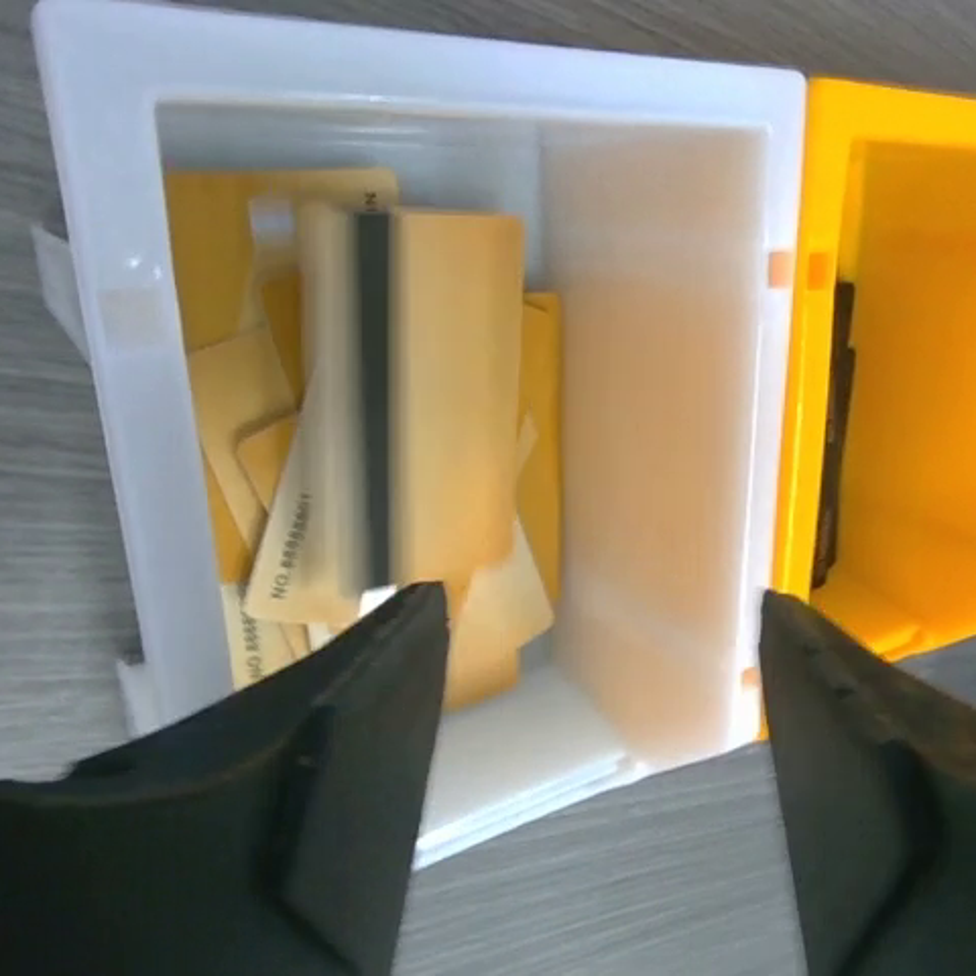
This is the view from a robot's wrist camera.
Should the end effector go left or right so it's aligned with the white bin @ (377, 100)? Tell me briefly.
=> The white bin @ (377, 100) is positioned to the gripper's left.
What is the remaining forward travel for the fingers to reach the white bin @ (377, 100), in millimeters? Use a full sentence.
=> Along where the gripper points, the separation between its tips and the white bin @ (377, 100) is 32 millimeters.
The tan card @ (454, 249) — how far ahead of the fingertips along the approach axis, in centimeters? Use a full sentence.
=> For the fingertips to be even with the tan card @ (454, 249), the arm must advance 8.2 centimeters.
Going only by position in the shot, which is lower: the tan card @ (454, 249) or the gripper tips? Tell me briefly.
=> The gripper tips are lower in the shot.
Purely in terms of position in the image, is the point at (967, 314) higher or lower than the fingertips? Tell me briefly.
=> In the image, the point at (967, 314) appears higher than the fingertips.
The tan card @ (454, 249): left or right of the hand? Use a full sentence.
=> Compared with the jaws, the tan card @ (454, 249) is off to the left.
